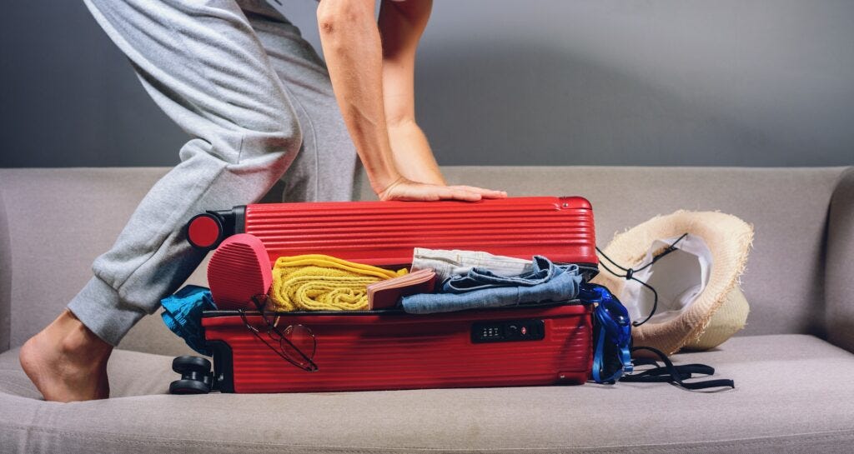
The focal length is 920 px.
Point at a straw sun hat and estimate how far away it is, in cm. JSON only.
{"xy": [683, 278], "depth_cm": 162.8}
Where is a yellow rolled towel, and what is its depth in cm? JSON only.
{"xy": [323, 282], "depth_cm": 122.4}
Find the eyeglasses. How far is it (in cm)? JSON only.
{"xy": [285, 339], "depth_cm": 120.0}
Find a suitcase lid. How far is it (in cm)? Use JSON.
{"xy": [427, 228], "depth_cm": 128.4}
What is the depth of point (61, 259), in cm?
180.0
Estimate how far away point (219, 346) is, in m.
1.23
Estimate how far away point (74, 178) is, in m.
1.84
